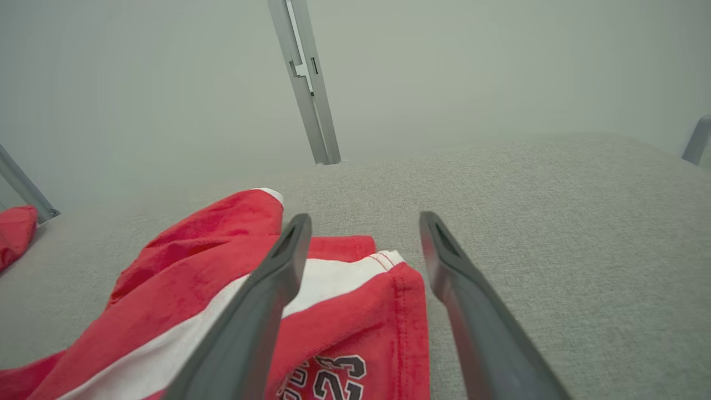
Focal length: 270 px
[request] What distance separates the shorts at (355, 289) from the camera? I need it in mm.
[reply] Roughly 169 mm.
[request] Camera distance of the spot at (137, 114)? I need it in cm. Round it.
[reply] The camera is 72 cm from the spot at (137, 114).
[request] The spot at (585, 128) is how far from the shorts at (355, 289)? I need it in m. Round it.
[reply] Around 0.78 m, point to point.
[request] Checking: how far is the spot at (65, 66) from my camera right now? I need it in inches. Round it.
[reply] Its depth is about 26 in.
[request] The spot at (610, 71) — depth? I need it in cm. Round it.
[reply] Approximately 59 cm.
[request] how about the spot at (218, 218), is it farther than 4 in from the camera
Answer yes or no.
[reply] Yes
